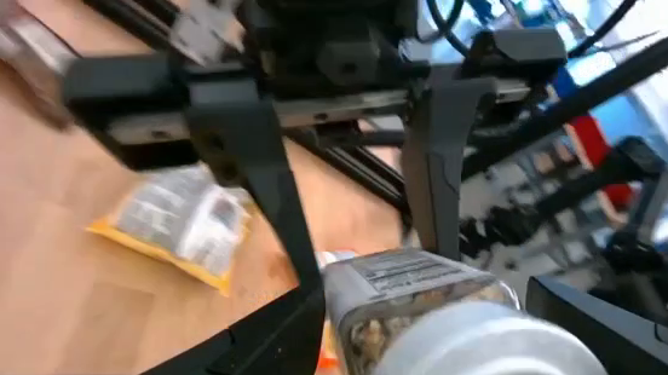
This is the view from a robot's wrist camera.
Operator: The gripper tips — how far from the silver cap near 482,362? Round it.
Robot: approx. 5 cm
